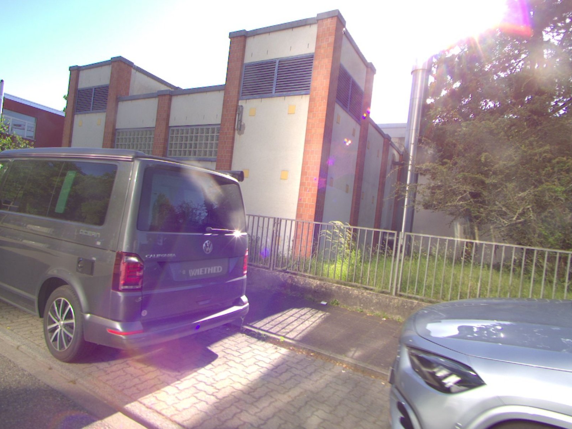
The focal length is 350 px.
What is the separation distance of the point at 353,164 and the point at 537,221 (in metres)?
4.74

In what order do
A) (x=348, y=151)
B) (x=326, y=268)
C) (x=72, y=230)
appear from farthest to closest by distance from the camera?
(x=348, y=151) → (x=326, y=268) → (x=72, y=230)

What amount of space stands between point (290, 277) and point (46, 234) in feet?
14.5

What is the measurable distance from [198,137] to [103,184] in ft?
25.5

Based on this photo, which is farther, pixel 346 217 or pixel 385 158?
pixel 385 158

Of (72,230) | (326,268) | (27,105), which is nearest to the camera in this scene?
(72,230)

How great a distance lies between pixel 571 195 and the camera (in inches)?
273

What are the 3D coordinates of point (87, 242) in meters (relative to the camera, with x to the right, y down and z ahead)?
(-1.72, 0.24, 3.01)

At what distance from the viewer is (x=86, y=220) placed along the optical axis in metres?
2.95

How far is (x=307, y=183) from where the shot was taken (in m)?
8.55

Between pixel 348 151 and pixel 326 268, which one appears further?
pixel 348 151

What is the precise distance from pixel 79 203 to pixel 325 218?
6.70m

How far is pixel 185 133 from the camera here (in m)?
11.0

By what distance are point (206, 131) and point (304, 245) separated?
15.4ft

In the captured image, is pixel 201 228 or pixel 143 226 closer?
pixel 143 226

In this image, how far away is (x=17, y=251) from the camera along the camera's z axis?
3.60m

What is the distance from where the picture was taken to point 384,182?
13.4 meters

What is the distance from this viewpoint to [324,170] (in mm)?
8629

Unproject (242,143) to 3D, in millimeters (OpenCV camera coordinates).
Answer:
(-1179, -1872, 9702)

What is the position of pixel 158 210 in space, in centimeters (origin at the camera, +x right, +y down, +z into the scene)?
(-110, -3, 302)

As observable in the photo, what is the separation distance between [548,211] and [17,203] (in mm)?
9870

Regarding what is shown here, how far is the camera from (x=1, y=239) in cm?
367

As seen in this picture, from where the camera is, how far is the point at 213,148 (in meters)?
10.2
